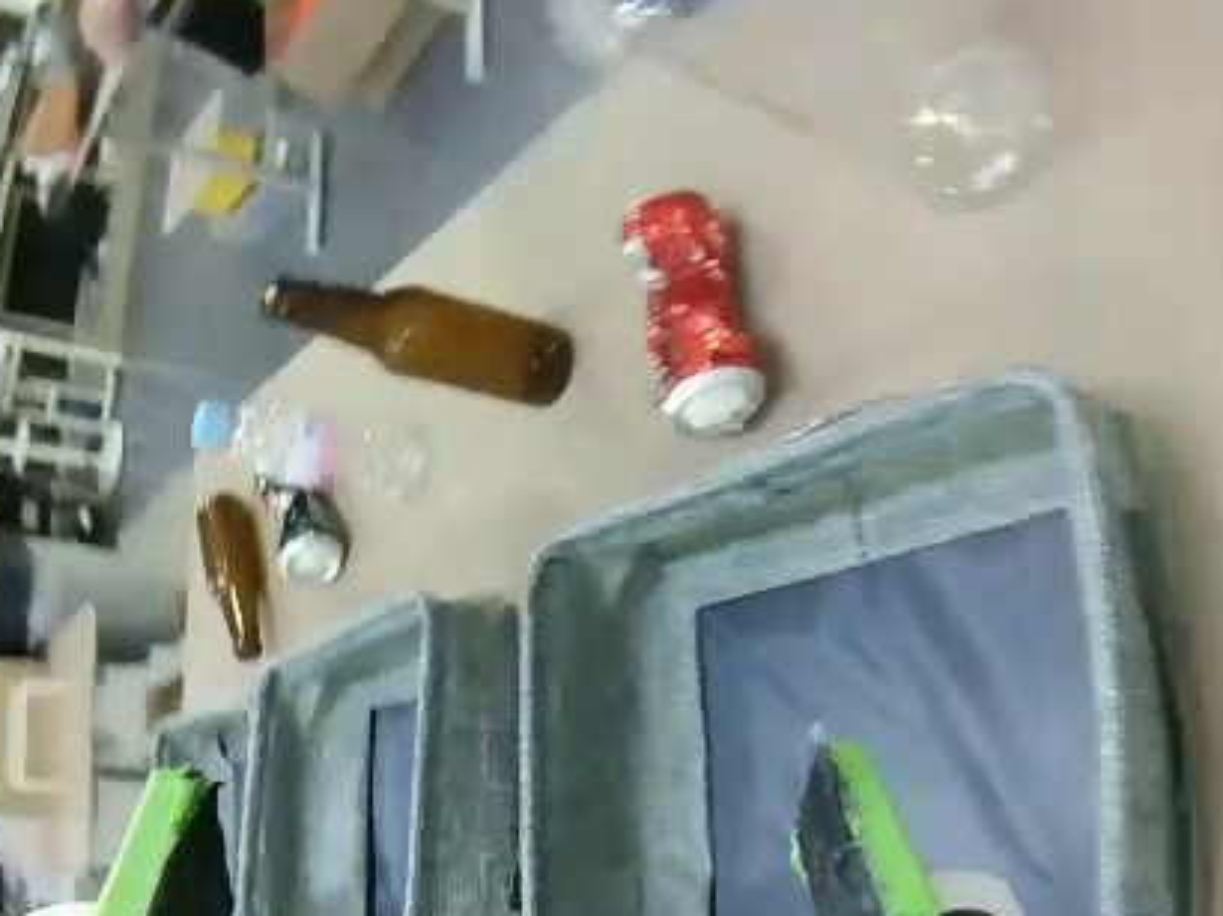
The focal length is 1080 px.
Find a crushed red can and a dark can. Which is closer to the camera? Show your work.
Crushed red can: pixel (708, 368), depth ≈ 49.5 cm
Dark can: pixel (311, 538), depth ≈ 89.0 cm
Comparison: 49.5 < 89.0
Closer: crushed red can
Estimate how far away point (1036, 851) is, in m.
0.344
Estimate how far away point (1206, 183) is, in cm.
32.7
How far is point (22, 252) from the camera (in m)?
5.093
